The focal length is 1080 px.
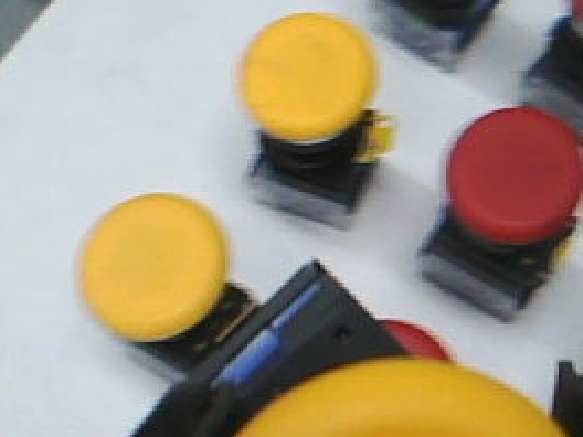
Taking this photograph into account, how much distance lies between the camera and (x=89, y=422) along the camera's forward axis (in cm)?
33.8

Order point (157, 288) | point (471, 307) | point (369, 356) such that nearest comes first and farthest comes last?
point (369, 356), point (157, 288), point (471, 307)

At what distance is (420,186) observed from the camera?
356 mm

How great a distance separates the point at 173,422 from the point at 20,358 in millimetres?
247

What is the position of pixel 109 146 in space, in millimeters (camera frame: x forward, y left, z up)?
(372, 61, 24)

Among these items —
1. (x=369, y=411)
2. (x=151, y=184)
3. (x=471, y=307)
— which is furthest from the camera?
(x=151, y=184)

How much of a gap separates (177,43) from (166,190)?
0.185 feet

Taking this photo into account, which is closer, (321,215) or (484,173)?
(484,173)

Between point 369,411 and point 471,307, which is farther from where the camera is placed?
point 471,307

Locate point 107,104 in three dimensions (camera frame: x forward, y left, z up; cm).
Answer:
(37.8, 6.3, 3.9)

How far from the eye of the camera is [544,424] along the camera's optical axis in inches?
3.97

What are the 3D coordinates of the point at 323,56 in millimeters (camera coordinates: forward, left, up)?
(293, -9, 44)

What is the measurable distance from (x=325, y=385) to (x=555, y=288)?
0.25m

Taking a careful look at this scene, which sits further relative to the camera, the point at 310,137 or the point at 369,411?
the point at 310,137

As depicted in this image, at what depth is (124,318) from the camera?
271 millimetres

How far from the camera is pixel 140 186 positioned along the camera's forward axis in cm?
36.6

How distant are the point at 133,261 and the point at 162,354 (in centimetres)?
3.9

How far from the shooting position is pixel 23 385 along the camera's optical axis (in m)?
0.34

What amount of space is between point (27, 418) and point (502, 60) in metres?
0.19

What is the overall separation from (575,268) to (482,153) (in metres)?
0.08

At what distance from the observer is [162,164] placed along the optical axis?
36.8 centimetres

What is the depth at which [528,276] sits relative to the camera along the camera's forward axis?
0.994 ft

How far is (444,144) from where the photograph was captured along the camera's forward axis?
14.20 inches
